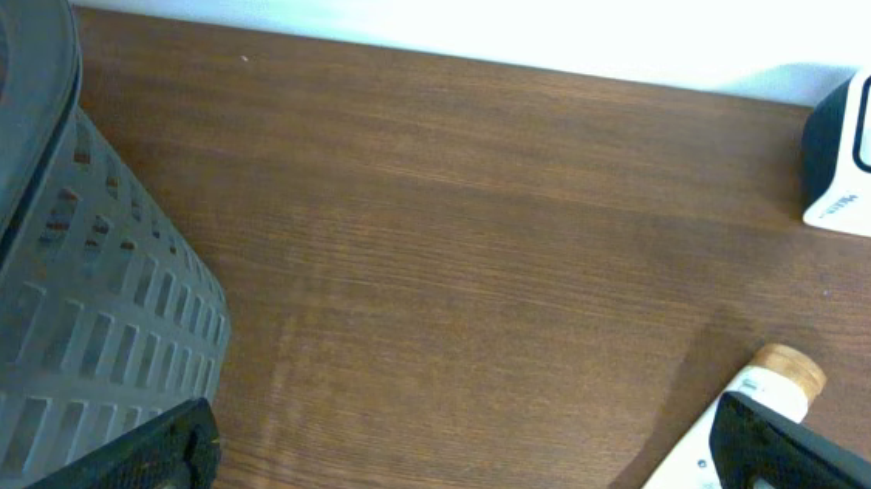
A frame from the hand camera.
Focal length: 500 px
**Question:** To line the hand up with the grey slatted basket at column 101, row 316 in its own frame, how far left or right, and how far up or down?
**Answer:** left: 16.3 centimetres, then down: 5.4 centimetres

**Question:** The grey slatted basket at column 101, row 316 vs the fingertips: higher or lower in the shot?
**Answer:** higher

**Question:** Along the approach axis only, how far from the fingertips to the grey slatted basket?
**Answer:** 11.4 centimetres

